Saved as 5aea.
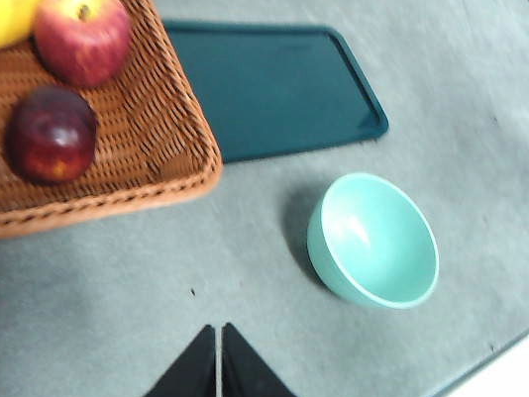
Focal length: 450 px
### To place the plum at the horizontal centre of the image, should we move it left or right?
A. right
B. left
A

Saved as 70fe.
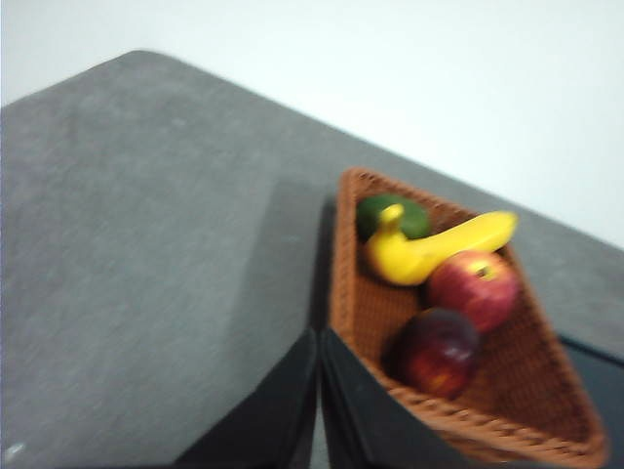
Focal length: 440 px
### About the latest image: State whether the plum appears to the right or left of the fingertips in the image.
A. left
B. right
B

